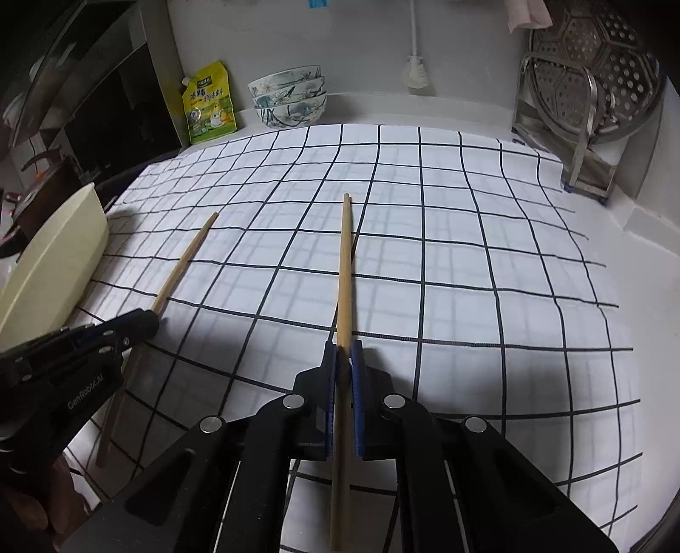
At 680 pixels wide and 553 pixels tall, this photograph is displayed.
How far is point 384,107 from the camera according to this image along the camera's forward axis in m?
0.38

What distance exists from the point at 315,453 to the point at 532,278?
167 millimetres

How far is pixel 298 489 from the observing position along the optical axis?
0.09 meters

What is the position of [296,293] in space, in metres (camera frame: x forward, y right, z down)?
(0.158, -0.028, 0.002)

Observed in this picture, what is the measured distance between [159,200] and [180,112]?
11.70 inches

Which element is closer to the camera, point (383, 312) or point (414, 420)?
point (414, 420)

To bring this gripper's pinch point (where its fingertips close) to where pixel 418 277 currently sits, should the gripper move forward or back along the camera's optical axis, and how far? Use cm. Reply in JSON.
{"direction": "forward", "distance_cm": 2.6}

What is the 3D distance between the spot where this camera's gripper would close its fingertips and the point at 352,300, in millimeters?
37

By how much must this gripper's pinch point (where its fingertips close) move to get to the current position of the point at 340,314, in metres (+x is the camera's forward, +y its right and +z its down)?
(0.011, -0.002, -0.024)

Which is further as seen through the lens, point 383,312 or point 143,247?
point 143,247

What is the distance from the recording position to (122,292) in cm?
18.1

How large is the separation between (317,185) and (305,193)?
1.6cm

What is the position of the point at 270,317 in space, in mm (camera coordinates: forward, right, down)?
(149, -42, 16)

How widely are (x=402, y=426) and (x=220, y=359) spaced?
0.365 feet

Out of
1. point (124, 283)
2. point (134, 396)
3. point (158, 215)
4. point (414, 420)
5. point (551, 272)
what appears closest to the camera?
point (414, 420)

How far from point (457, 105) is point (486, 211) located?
30.8 centimetres

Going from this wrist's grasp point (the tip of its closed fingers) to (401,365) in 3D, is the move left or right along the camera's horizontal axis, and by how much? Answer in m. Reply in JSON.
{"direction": "right", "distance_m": 0.029}

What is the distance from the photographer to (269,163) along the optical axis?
11.04 inches

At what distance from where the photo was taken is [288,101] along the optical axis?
29.0cm

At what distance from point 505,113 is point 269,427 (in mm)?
540

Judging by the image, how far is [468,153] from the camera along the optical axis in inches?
9.22

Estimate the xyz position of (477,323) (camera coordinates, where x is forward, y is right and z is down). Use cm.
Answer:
(13.0, 7.5, 1.8)

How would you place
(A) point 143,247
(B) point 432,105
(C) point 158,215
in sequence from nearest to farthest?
(A) point 143,247 < (C) point 158,215 < (B) point 432,105

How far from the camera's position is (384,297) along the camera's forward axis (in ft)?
0.49

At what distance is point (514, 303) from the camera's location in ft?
0.44

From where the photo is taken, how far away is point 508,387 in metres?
0.10

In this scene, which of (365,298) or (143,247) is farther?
(143,247)
